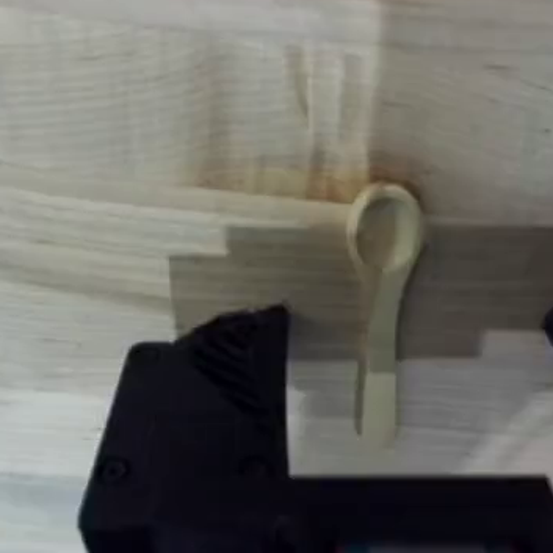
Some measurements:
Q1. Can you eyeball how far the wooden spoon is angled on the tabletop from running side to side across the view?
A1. approximately 84 degrees

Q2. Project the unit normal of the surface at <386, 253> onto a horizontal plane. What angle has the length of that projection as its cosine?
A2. approximately 86 degrees

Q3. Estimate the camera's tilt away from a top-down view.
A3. approximately 28 degrees

